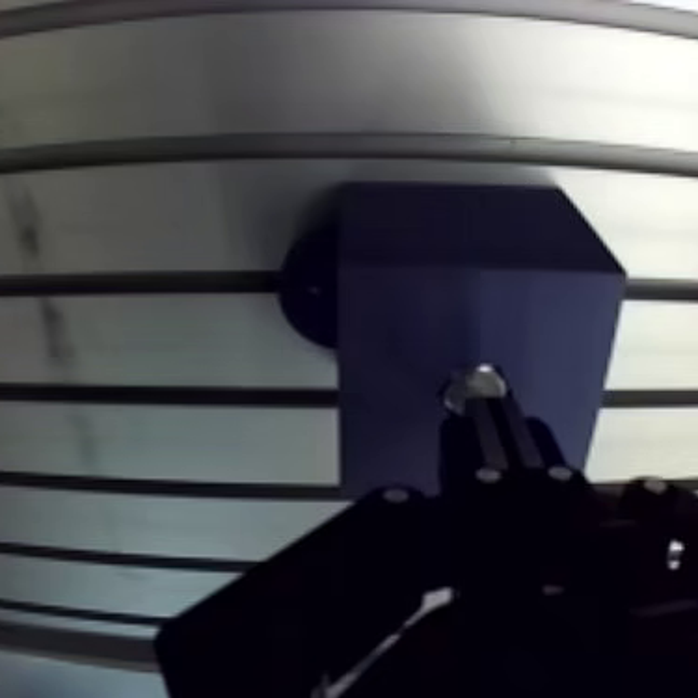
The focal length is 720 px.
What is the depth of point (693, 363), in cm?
27.2
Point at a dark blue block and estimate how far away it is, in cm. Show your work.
Position in the image: (479, 270)
Endpoints: (339, 339), (613, 334)
Size in the image = √((613 − 339)² + (339 − 334)²) = 274 px
Actual size ≈ 7.3 cm
Distance from the camera = focal length × actual size ÷ size in the image = 720 × 7.3 ÷ 274 = 19.2 cm
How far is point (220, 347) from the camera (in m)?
0.268
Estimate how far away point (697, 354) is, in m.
0.270
